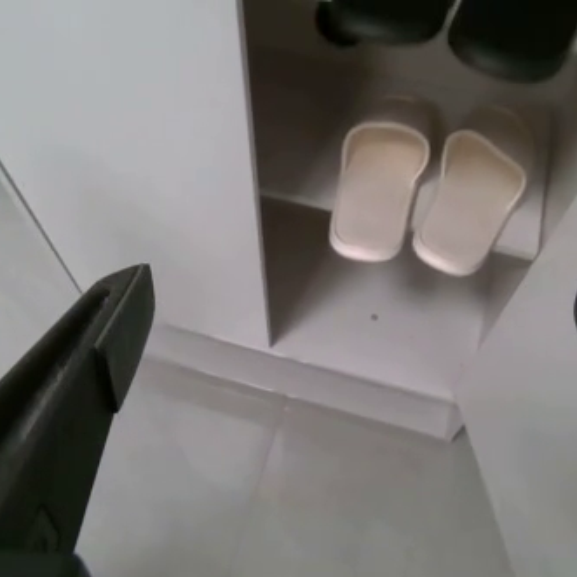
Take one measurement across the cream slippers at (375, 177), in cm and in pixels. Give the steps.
Real span ≈ 8.6 cm
Edge pixels: (342, 172), (418, 184)
Span in the image = √((418 - 342)² + (184 - 172)²) = 77 px
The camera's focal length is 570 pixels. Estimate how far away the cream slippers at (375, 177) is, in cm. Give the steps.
Depth = focal length · real span / span in the image = 570 · 8.6 / 77 = 63.7 cm
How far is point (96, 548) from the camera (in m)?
0.84
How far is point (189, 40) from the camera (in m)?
0.41
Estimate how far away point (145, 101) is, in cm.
46.5
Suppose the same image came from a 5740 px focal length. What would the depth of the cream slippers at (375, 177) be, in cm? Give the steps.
Depth = focal length · real span / span in the image = 5740 · 8.6 / 77 = 641.1 cm
